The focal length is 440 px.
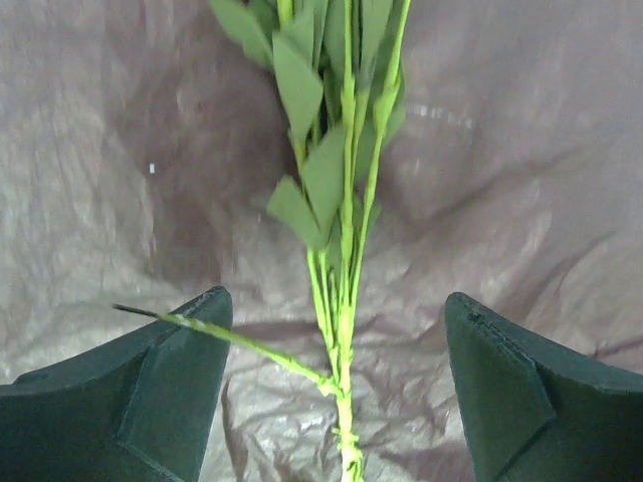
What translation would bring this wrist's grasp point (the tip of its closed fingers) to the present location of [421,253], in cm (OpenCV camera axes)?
(3.3, -1.4, 1.7)

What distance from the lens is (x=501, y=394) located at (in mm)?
92

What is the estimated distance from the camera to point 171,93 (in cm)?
12.2

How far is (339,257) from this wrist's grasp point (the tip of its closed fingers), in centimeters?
1.3

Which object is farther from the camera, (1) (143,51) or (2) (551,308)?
(2) (551,308)

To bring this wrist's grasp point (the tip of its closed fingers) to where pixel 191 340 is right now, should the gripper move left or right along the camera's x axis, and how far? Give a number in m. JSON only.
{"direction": "left", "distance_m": 0.037}

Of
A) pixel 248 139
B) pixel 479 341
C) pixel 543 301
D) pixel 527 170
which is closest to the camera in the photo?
pixel 479 341

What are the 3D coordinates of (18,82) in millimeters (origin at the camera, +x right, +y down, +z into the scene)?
(-78, -41, 115)

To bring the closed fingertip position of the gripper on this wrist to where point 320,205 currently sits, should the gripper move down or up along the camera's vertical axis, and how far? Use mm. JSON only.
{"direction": "up", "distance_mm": 30}

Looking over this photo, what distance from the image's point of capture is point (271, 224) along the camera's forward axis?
149 mm

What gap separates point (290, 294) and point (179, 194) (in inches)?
2.17

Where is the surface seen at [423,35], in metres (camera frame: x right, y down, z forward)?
(0.030, -0.059, 0.124)

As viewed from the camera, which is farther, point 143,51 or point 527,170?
point 527,170

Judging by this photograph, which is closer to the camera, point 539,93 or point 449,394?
point 539,93

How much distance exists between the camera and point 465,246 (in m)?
0.167

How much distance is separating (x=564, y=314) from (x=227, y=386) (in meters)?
0.154

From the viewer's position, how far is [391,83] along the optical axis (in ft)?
0.375

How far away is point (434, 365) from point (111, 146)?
0.159 metres

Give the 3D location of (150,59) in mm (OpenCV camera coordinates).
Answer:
(-45, -48, 117)

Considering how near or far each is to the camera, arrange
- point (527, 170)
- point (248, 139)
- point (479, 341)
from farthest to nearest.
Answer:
point (527, 170)
point (248, 139)
point (479, 341)

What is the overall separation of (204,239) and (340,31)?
7.9 cm

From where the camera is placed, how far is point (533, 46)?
130 mm

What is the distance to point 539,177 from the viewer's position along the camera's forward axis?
0.508 feet

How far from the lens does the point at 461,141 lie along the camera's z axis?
0.471 feet

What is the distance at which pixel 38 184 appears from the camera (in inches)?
5.10

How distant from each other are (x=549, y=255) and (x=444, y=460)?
127 mm

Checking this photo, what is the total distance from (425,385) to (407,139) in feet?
0.409
